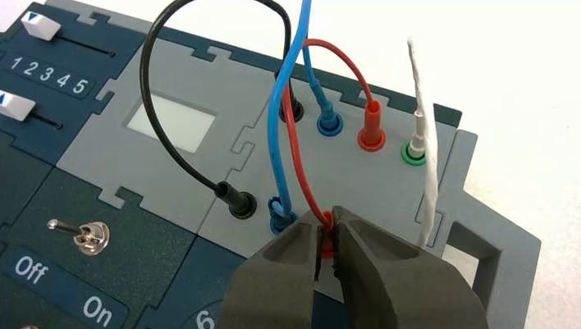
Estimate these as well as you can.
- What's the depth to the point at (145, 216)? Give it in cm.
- Around 18.7 centimeters
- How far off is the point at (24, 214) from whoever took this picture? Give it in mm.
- Around 200 millimeters
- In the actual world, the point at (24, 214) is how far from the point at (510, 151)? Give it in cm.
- Around 31.1 centimeters
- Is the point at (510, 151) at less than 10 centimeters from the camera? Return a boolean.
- False
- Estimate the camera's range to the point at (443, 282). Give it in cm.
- Around 7.5 centimeters
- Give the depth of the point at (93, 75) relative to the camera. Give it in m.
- Around 0.231 meters
